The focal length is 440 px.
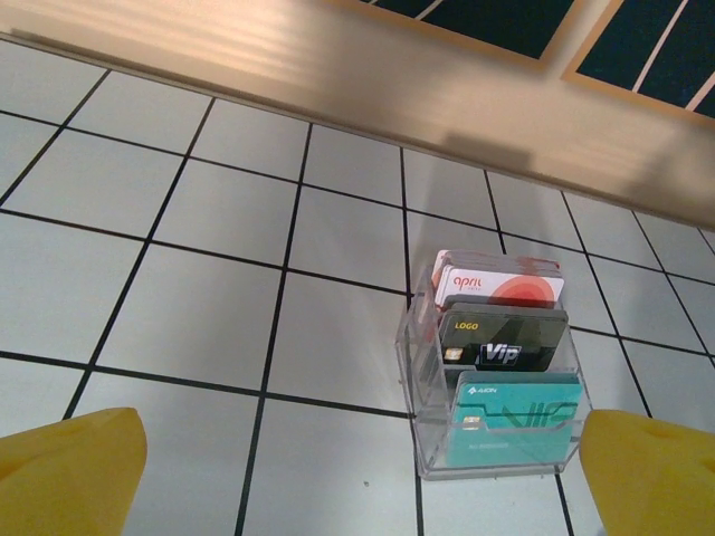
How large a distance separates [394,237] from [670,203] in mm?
425

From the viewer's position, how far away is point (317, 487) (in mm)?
246

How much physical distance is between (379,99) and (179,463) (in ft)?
1.31

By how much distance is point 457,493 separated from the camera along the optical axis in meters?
0.27

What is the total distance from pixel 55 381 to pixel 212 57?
35.1 centimetres

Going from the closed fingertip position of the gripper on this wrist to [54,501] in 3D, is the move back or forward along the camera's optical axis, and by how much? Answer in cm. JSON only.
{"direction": "back", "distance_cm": 2.6}

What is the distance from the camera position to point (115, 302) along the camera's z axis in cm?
28.0

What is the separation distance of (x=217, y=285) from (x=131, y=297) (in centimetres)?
5.5

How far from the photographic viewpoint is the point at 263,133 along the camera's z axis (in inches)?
16.85

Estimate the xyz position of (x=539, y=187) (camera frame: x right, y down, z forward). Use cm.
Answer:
(21.2, -9.6, 50.7)

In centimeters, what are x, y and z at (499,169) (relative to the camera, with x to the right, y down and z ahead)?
(17.8, -12.5, 54.2)

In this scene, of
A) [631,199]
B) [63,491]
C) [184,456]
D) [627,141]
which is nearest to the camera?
[63,491]

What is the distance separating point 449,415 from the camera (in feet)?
0.83

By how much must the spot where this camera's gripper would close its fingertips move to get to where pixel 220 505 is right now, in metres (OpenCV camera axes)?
(-0.071, 0.088, 0.134)

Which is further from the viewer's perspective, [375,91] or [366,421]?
[375,91]

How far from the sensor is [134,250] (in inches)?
12.10

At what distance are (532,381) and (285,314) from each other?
16.6 cm

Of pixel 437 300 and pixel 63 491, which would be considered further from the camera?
pixel 437 300

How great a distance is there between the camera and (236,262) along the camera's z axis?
32.5 cm

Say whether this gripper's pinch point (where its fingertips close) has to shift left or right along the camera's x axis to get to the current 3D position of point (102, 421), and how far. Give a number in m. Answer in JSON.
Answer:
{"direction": "left", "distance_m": 0.049}

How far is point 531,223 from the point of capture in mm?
459

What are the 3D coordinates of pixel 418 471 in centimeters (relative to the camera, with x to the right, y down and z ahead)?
(3.8, 12.2, 26.6)

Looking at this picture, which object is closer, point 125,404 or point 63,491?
point 63,491

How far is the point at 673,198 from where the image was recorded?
0.57 metres

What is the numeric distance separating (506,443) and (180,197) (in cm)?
29.5

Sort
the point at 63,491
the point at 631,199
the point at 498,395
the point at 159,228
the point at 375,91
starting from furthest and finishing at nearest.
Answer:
the point at 631,199, the point at 375,91, the point at 159,228, the point at 498,395, the point at 63,491

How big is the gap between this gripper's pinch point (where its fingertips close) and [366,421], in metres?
0.19
